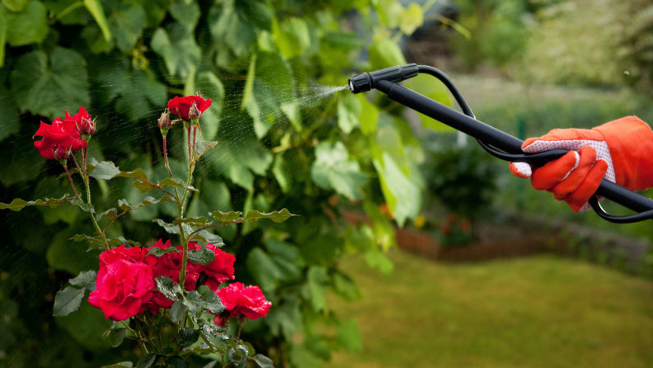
Depth of the green leaf near (x=50, y=82) minus depth of the spray nozzle near (x=382, y=76) (centimetres)?
20.0 cm

Distance of the red rose near (x=123, y=290) from the lens (centimetres)?
74.3 cm

Check whether the distance from the camera to point (x=155, y=142) exceeds 200 cm.
no

Which object has the greater depth, point (x=618, y=130) or point (x=386, y=157)?
point (x=386, y=157)

What is the distance between the camera and point (x=388, y=82) (centimetres)?
87.6 cm

If I drew a straight line from the spray nozzle near (x=382, y=76) to the green leaf near (x=50, y=82), how long would it be (centimetres)?
50.5 cm

